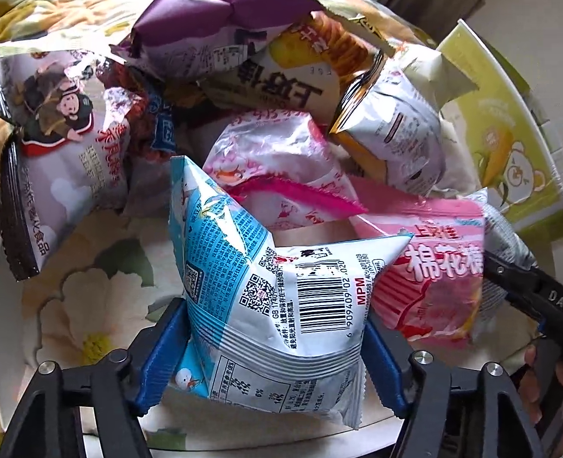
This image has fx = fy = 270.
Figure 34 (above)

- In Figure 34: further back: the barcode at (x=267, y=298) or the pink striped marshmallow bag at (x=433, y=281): The pink striped marshmallow bag
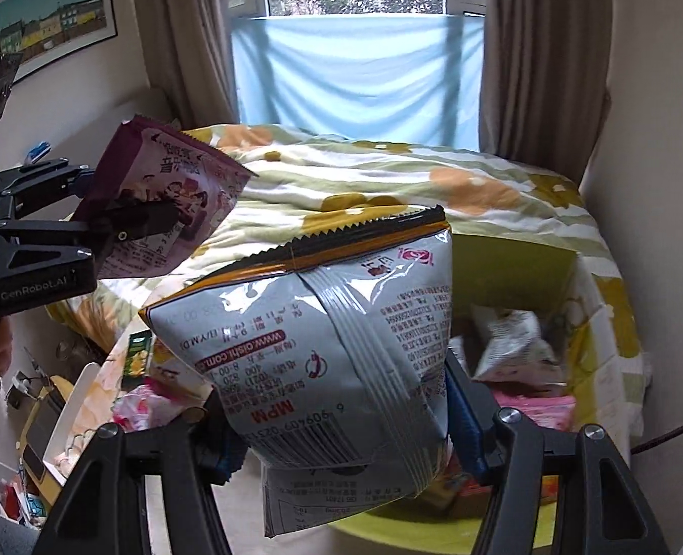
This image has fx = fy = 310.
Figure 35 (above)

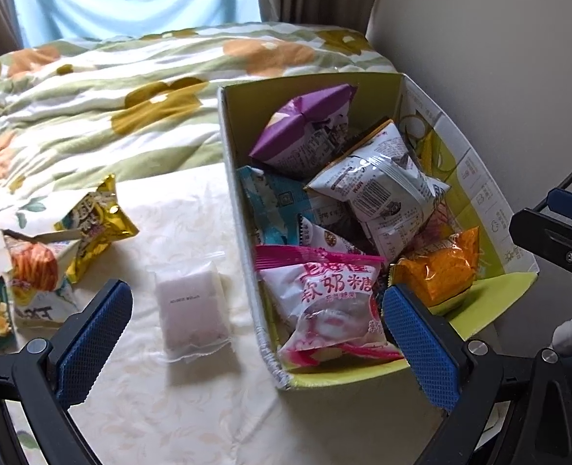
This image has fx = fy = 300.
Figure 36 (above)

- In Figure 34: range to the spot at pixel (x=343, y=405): 4.3 in
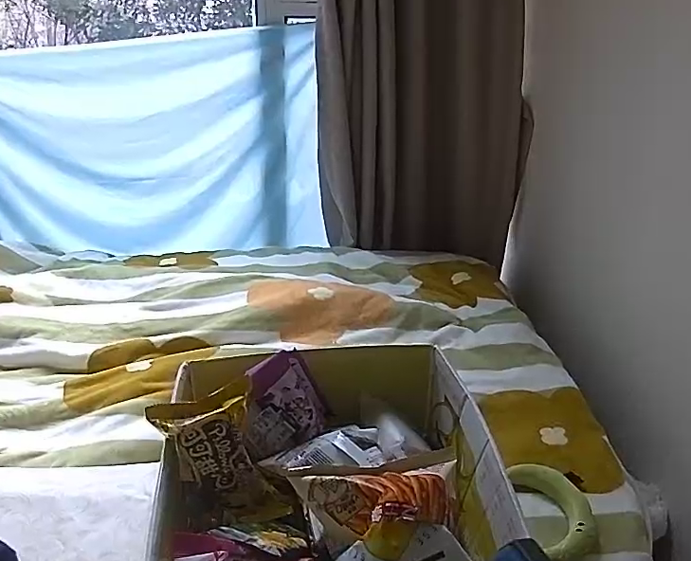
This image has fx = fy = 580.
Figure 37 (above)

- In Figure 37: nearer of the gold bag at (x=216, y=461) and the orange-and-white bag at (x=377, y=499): The orange-and-white bag
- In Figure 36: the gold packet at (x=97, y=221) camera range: 10.9 in
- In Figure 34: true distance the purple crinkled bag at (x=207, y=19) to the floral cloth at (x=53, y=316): 7.4 in
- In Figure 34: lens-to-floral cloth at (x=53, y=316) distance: 4.2 in
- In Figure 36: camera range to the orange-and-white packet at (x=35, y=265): 8.6 in
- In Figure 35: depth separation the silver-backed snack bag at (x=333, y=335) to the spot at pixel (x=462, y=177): 32.7 in
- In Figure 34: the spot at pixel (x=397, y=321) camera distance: 4.9 in
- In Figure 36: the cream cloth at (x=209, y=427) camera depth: 9.5 in
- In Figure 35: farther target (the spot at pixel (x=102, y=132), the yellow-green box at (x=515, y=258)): The spot at pixel (x=102, y=132)
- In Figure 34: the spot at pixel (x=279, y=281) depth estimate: 3.5 in
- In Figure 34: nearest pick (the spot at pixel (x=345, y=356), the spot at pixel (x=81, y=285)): The spot at pixel (x=345, y=356)
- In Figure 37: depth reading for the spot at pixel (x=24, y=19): 55.6 in
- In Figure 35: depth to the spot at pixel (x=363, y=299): 3.3 in
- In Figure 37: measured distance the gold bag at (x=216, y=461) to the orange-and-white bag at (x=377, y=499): 5.6 in
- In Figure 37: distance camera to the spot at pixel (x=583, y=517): 28.3 in
